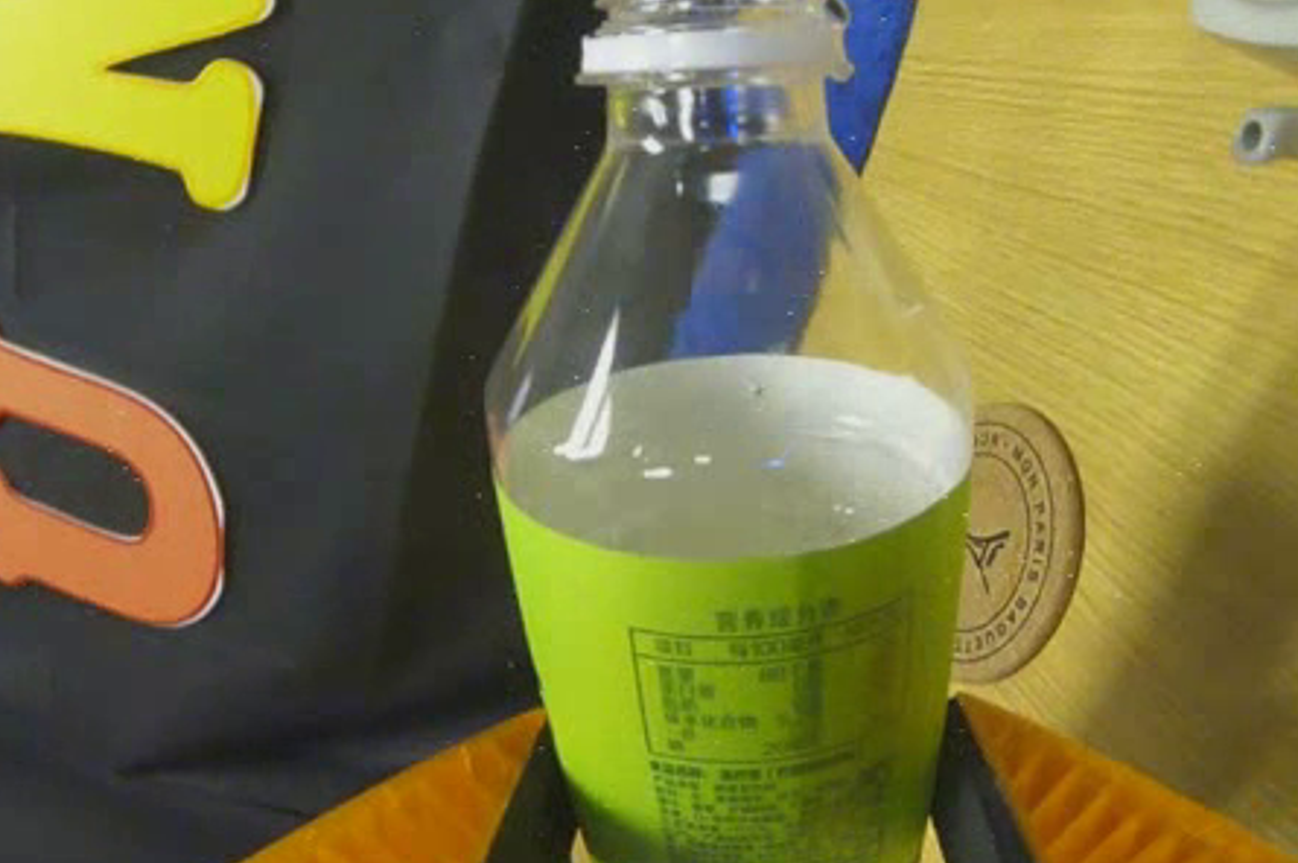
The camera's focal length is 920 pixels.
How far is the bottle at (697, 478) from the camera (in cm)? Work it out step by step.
True size ≈ 5.1 cm
Opposite edges: (497, 478), (966, 478)
Size in pixels = 966 - 497 = 469 px
Depth = focal length * true size / size in pixels = 920 * 5.1 / 469 = 10.0 cm
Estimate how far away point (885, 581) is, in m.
0.093
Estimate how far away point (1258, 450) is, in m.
0.198
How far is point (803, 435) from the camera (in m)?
0.091
